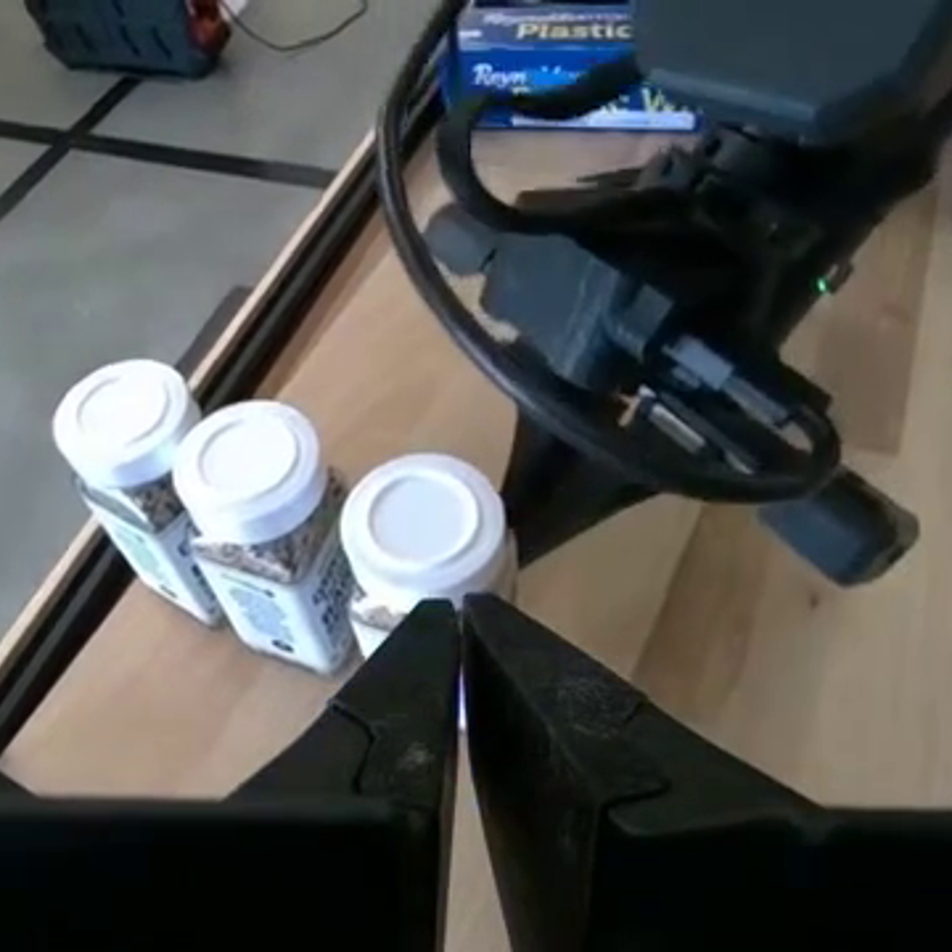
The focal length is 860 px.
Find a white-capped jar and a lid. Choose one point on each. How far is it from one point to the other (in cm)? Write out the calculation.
White-capped jar: pixel (128, 413), depth ≈ 27.1 cm
Lid: pixel (249, 474), depth ≈ 24.9 cm
Gap across the image ≈ 4.6 cm
Depth gap = 27.1 − 24.9 = 2.2 cm
Total distance = √(gap across the image² + depth gap²) = √(4.6² + 2.2²) = 5.1 cm
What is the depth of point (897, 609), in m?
0.35
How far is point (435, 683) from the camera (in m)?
0.08
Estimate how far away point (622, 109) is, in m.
0.56
